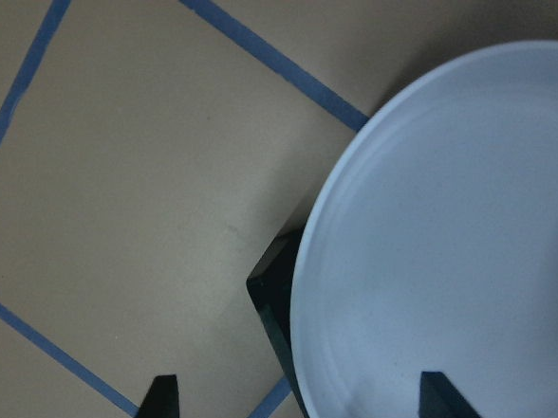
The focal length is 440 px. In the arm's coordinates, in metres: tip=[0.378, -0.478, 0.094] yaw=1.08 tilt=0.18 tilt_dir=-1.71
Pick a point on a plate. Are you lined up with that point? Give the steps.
Plate: pixel (429, 264)
Spot straight below the gripper: (296, 386)
Gap right in the image ≈ 0.056 m
Gap up in the image ≈ 0.031 m
Image right, in the arm's axes = (cos(yaw), sin(yaw)) = (cos(1.08), sin(1.08)) = (0.471, 0.882)
Image up, in the arm's axes = (-sin(yaw), cos(yaw)) = (-0.882, 0.471)
Move = gap right * image right + gap up * image up = 0.056 * (0.471, 0.882) + 0.031 * (-0.882, 0.471) = (-0.001, 0.064) m
Goal = tip + move = (0.378, -0.478) + (-0.001, 0.064) = (0.377, -0.414) m
Length of the move = sqrt((-0.001)^2 + 0.064^2) = 0.064 m
Lined up (within 0.02 m)? 0.064 >= 0.02, so no
